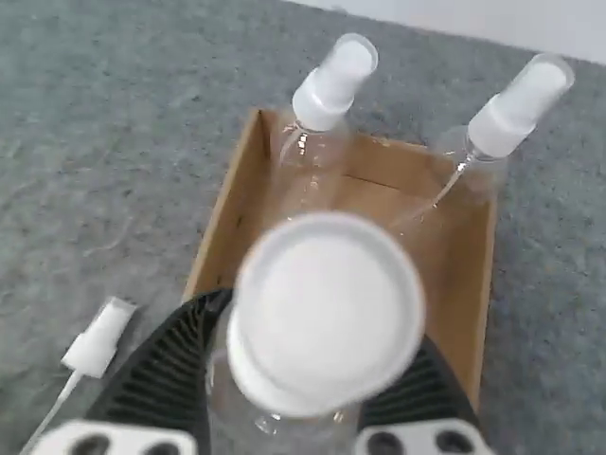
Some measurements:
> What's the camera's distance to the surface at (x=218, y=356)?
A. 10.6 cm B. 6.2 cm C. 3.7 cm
A. 10.6 cm
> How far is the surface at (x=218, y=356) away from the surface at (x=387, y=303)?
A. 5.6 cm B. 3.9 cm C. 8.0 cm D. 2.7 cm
A. 5.6 cm
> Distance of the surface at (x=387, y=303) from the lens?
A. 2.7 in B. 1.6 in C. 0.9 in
A. 2.7 in
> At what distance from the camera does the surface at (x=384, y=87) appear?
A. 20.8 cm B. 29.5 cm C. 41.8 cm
C. 41.8 cm
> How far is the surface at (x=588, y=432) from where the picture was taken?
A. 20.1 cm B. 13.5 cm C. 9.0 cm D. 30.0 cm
D. 30.0 cm
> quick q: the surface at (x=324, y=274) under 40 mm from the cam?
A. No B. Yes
A. No
